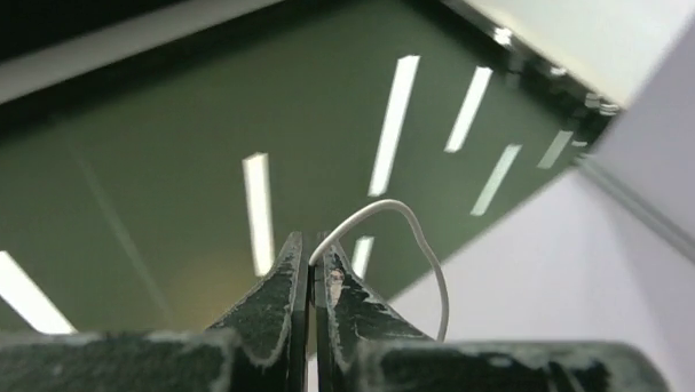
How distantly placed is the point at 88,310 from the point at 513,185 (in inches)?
64.96

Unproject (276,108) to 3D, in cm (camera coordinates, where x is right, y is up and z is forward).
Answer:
(-32.5, 39.9, 221.4)

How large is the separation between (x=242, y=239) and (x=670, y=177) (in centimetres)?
131.2

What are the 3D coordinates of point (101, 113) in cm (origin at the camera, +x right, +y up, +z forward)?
(-109.4, 36.5, 211.7)

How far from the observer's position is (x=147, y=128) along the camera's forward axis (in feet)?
6.85

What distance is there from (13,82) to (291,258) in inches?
103.58

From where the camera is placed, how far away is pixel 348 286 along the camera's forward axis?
0.328ft

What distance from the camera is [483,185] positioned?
2039 mm

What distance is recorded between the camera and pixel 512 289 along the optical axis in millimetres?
888

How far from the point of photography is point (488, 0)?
2.65 meters

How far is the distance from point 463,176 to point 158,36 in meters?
1.67

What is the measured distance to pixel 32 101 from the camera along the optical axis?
6.994 feet

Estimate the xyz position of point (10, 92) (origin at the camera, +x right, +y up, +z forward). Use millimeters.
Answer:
(-1541, 476, 2146)

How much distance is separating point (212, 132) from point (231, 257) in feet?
2.08

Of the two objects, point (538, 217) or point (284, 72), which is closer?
point (538, 217)

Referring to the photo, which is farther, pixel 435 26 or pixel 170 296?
pixel 435 26

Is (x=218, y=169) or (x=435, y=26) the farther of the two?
(x=435, y=26)

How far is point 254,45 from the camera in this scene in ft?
8.13

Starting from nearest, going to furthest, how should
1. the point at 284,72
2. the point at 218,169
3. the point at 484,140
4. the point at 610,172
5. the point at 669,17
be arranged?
1. the point at 610,172
2. the point at 218,169
3. the point at 484,140
4. the point at 284,72
5. the point at 669,17

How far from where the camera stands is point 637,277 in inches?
36.24

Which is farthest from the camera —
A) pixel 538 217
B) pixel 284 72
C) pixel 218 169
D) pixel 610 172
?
pixel 284 72

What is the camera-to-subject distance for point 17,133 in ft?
6.61

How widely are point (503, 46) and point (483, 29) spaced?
0.488 ft
